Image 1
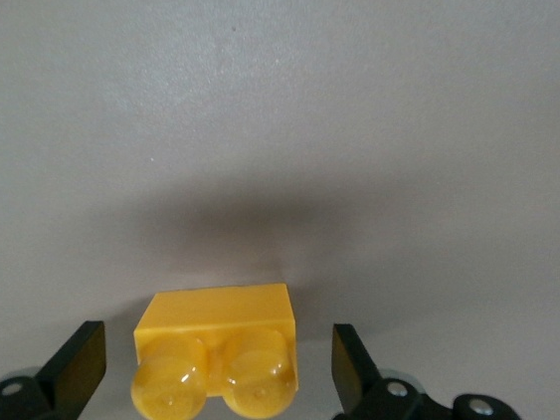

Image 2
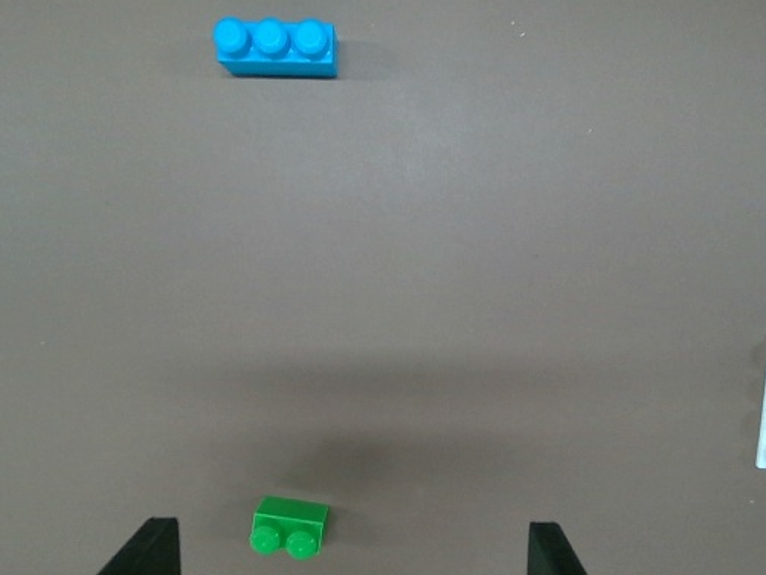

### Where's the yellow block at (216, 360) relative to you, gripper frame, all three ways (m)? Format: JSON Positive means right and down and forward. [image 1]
{"right_m": 0.000, "down_m": 0.002, "forward_m": -0.021}

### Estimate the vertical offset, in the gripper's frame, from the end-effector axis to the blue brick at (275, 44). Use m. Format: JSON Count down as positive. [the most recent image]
{"down_m": -0.243}

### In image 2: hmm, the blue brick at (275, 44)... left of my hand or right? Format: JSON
{"answer": "left"}

